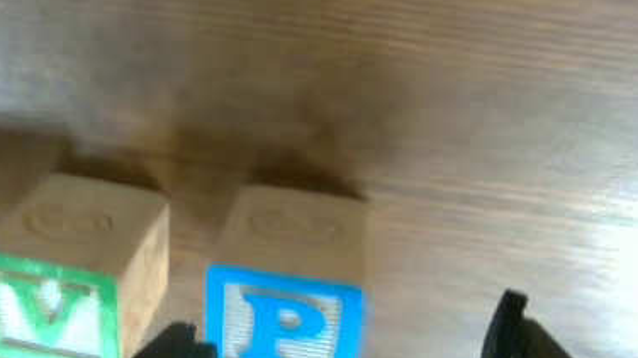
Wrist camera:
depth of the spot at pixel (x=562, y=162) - 0.114 meters
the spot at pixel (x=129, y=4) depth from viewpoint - 0.107 meters
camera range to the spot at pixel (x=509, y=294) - 0.127 meters
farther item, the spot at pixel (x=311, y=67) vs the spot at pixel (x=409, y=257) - The spot at pixel (x=409, y=257)
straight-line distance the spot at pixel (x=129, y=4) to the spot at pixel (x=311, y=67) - 0.038 meters
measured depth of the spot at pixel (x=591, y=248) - 0.123 meters
